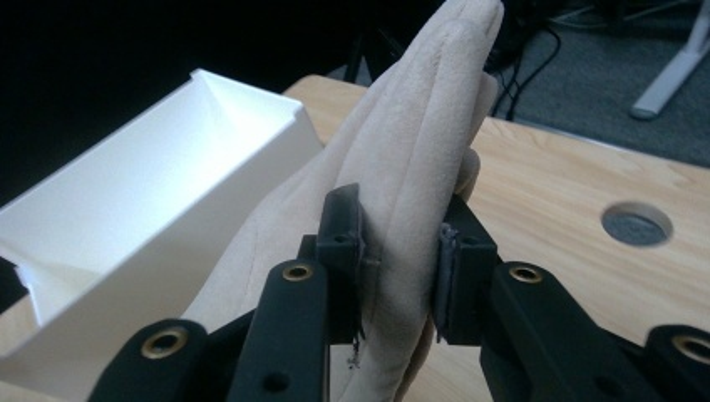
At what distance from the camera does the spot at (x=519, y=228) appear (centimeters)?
34.0
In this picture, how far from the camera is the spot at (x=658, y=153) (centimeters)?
107.9
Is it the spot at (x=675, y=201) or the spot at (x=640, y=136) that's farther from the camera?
spot at (x=640, y=136)
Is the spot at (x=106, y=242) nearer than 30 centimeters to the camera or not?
no
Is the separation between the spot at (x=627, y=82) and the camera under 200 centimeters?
yes
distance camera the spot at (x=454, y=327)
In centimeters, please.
7.9
